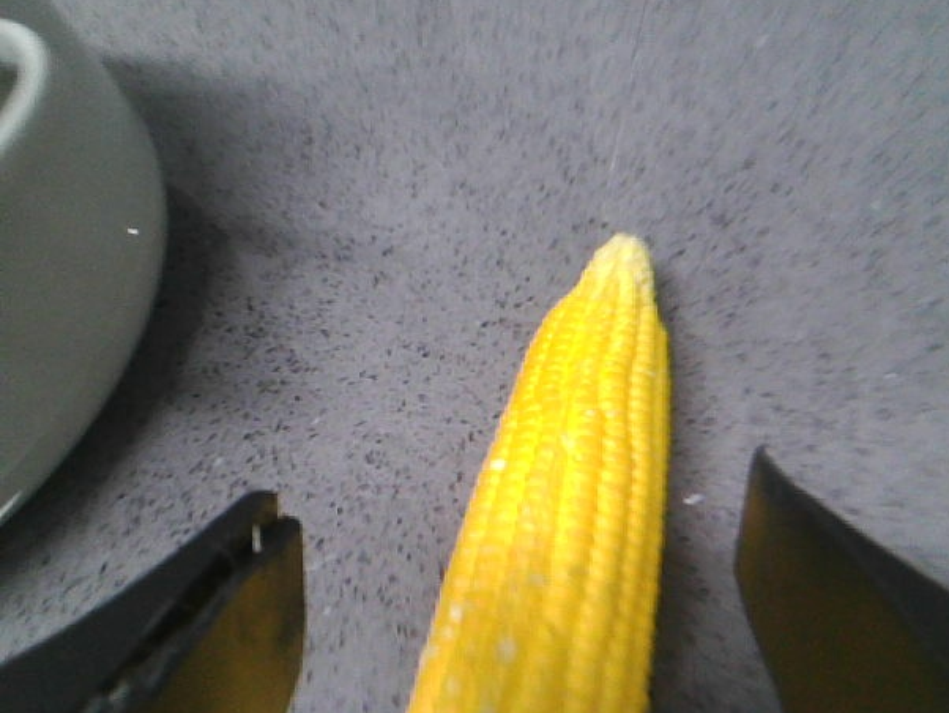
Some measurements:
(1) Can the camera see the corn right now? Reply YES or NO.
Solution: YES
